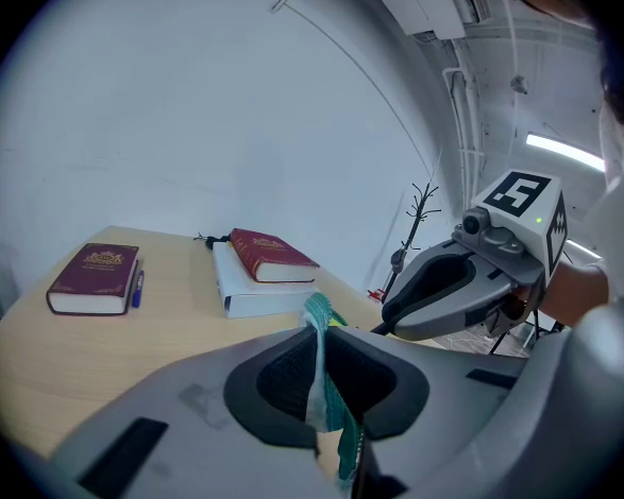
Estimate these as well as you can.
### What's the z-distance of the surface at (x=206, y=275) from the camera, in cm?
About 40.6 centimeters from the camera.

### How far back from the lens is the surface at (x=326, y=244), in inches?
Around 44.8 inches.

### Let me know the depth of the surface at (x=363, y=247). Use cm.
It's 142.5 centimeters away.

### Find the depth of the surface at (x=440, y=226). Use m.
Its depth is about 2.851 meters.

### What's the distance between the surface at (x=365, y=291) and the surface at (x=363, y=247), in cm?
roughly 62.3 centimeters

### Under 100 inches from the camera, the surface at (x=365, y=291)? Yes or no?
yes

